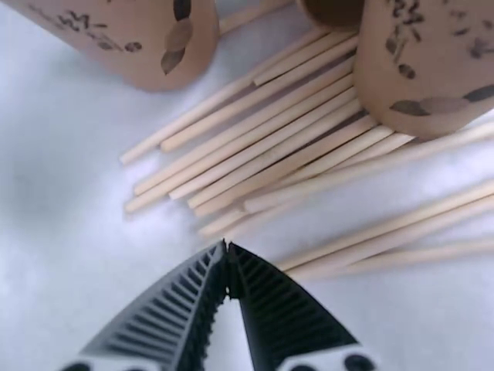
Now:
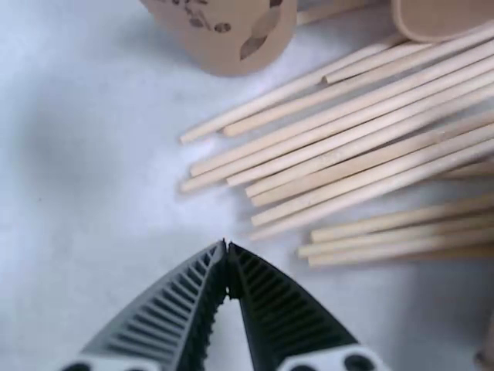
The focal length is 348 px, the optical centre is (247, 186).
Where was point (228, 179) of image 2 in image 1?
[171, 193]
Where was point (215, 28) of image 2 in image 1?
[127, 49]
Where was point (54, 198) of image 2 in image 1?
[4, 236]
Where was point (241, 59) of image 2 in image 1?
[165, 73]
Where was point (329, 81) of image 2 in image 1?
[257, 83]
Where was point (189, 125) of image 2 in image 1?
[128, 145]
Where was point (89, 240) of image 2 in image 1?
[42, 274]
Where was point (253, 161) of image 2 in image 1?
[194, 172]
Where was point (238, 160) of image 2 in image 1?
[178, 173]
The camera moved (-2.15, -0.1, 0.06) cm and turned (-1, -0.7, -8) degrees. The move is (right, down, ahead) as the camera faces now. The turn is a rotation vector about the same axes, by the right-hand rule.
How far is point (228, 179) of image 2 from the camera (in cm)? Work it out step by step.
Match in image 1: (171, 193)
Lens distortion: small
With the camera's turn undone = (171, 193) rotated by (1, 0.7, 8) degrees = (176, 177)
Shift in x = 176 - 228 = -52 px
Pixels from centre = 176 - 247 = -71 px
Depth = (focal length × move right - pixels from centre × move ahead) / shift = (348 × (-2.15) - (-71) × 0.06) / (-52) = (-748.2 - (-4.26)) / (-52) = -743.94 / (-52) = 14.3 cm
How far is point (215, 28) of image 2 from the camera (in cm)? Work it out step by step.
Match in image 1: (127, 49)
Lens distortion: small
With the camera's turn undone = (127, 49) rotated by (1, 0.7, 8) degrees = (152, 27)
Shift in x = 152 - 215 = -63 px
Pixels from centre = 152 - 247 = -95 px
Depth = (focal length × move right - pixels from centre × move ahead) / shift = (348 × (-2.15) - (-95) × 0.06) / (-63) = (-748.2 - (-5.7)) / (-63) = -742.5 / (-63) = 11.8 cm
